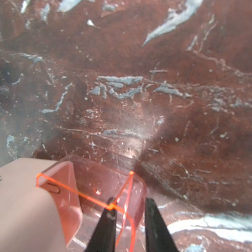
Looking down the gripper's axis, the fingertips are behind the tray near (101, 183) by 0.8 in.
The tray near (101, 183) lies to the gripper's left.
